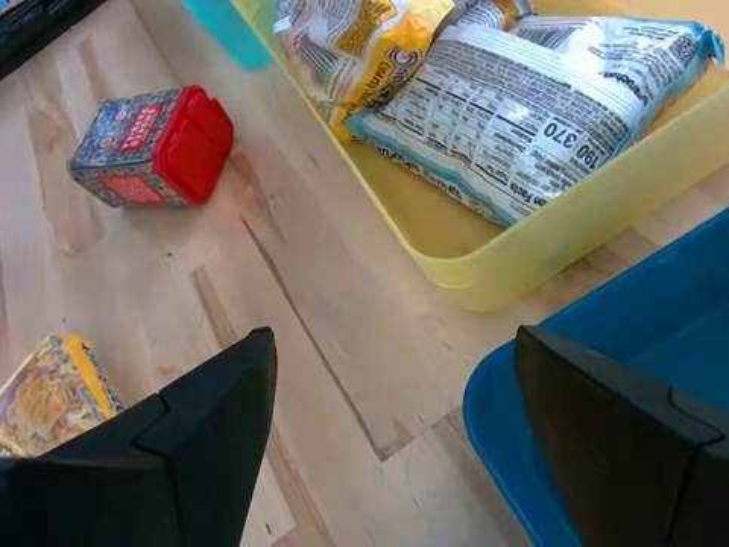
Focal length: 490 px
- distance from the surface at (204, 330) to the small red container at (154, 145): 11.2 cm
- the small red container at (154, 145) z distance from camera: 28.4 cm
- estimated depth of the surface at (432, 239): 24.4 cm
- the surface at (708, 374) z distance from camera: 17.6 cm
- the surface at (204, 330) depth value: 26.8 cm
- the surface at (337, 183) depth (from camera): 28.4 cm
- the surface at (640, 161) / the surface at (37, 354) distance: 28.8 cm
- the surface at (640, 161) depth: 16.2 cm
